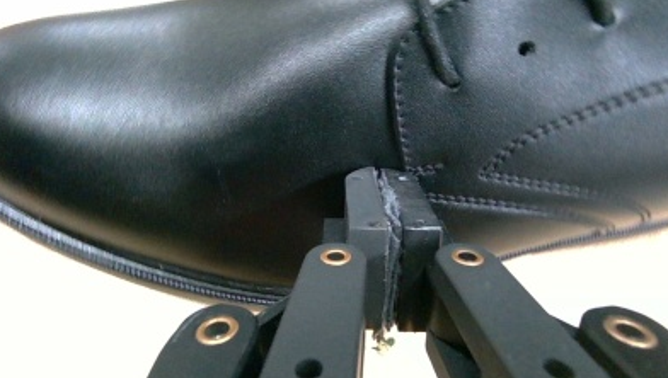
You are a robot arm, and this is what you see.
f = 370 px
Operator: How far away from the viewer does pixel <379, 43> sit, in m? Roughly is fine.
Robot: 0.10 m
Operator: How far away from the viewer does pixel <379, 198> sit, in m? Roughly is fine.
Robot: 0.09 m
Operator: How far away from the viewer does pixel <184, 85> sit, in m? Roughly is fine.
Robot: 0.10 m
Operator: How far away from the viewer does pixel <86, 5> sit, in m? Roughly is fine.
Robot: 0.16 m
